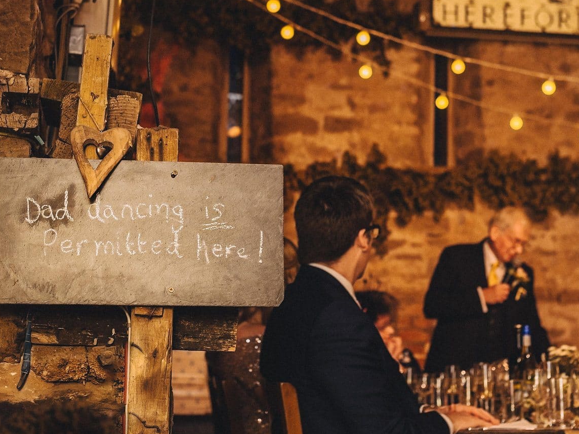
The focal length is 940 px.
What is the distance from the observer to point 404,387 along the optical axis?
270cm

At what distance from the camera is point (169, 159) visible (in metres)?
2.25

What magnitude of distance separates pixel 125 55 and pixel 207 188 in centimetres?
428

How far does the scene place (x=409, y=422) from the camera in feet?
8.03

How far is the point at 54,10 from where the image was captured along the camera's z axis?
320 centimetres

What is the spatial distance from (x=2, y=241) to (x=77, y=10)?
1.45 metres

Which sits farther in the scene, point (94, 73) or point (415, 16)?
point (415, 16)

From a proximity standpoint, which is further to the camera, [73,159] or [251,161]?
[251,161]

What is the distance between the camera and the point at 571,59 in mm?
7078

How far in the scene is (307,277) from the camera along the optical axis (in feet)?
8.89

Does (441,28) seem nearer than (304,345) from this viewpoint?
No

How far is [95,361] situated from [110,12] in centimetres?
188

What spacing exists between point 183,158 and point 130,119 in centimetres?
431

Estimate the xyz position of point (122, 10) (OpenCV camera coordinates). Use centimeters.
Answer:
(-105, -131, 601)

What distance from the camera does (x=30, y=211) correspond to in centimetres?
213

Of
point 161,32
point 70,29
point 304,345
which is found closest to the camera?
point 304,345

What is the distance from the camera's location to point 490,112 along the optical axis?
6.93m

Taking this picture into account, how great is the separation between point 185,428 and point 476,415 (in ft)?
11.0

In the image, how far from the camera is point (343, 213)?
108 inches

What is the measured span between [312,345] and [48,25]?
53.0 inches

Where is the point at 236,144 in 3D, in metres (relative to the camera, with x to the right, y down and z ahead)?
(-0.38, -0.52, 6.79)

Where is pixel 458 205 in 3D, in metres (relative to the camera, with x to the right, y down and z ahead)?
(1.23, -0.09, 6.75)

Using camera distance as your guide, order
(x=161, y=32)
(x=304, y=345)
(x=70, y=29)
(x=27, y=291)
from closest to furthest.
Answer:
(x=27, y=291), (x=304, y=345), (x=70, y=29), (x=161, y=32)
